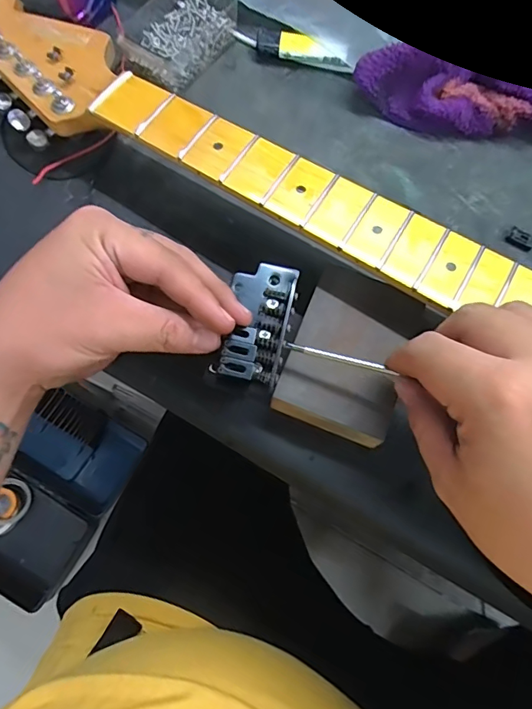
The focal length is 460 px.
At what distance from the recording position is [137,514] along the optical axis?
51.7 centimetres

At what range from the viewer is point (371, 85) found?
0.365m

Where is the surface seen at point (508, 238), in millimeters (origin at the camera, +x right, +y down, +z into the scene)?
(181, -87, 346)

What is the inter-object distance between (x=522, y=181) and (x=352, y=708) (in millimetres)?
418

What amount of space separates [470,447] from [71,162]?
34.0 cm

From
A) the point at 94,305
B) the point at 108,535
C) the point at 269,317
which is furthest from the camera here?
the point at 108,535

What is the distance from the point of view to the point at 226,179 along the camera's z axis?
0.293 metres

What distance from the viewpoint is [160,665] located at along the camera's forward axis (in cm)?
31.4

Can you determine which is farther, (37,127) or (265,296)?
(37,127)

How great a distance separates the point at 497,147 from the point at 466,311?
238 millimetres

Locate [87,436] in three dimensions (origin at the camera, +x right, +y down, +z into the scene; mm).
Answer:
(-384, 176, 1001)

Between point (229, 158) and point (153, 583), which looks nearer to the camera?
point (229, 158)

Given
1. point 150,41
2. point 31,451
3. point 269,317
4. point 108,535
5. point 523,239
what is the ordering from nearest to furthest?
point 269,317
point 523,239
point 150,41
point 108,535
point 31,451

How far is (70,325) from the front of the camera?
227mm

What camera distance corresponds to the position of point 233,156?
0.983 feet

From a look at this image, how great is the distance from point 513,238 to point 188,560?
1.500 feet

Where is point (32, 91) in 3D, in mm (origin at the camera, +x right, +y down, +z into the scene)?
(-169, -189, 335)

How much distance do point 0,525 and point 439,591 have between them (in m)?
0.895

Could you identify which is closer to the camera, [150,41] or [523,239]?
[523,239]

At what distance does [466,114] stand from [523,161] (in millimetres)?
61

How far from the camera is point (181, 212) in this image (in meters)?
0.348

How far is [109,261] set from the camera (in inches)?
9.33

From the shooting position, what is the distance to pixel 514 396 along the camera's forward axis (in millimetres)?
172
